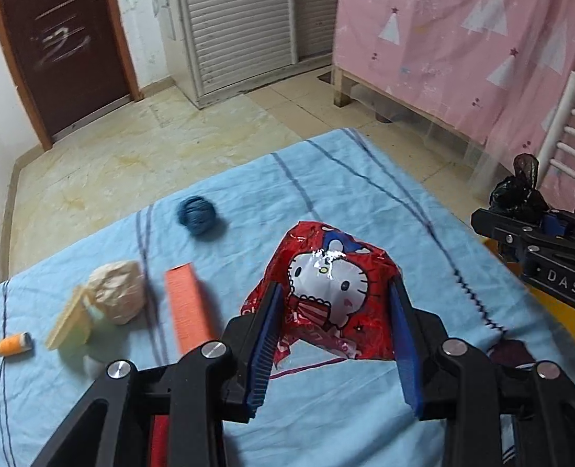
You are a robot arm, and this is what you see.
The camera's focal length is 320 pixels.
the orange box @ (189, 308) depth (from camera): 220 millimetres
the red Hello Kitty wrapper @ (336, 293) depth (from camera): 105 millimetres
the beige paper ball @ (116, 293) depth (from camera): 224 millimetres
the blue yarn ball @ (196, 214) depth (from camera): 276 millimetres
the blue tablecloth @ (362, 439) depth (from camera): 169 millimetres
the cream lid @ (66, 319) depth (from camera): 198 millimetres
